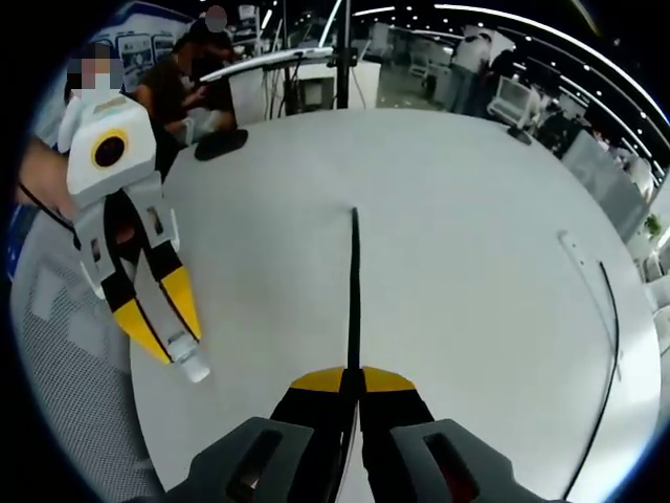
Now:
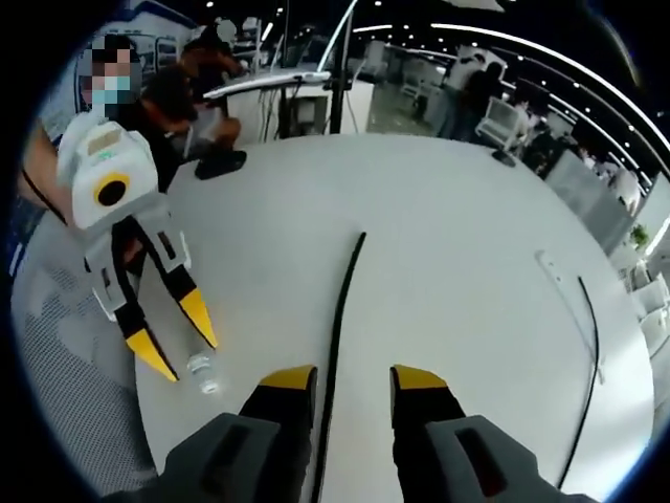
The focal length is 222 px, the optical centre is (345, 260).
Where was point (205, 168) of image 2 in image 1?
[205, 149]
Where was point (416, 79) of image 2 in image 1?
[423, 59]
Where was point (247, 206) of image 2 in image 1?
[244, 186]
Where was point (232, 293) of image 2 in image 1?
[226, 279]
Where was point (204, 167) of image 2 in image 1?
[204, 148]
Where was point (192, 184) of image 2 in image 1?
[191, 166]
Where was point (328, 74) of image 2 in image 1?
[330, 50]
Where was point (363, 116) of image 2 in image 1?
[372, 95]
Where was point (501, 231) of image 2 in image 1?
[518, 210]
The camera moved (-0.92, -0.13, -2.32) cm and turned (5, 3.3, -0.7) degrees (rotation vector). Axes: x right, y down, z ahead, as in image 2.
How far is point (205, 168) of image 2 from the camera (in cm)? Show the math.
Match in image 1: (205, 149)
Lens distortion: too large to triangulate
Depth ≈ 30.9 cm
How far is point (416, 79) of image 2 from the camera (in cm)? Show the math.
Match in image 1: (423, 59)
Lens distortion: too large to triangulate
Depth ≈ 296.0 cm
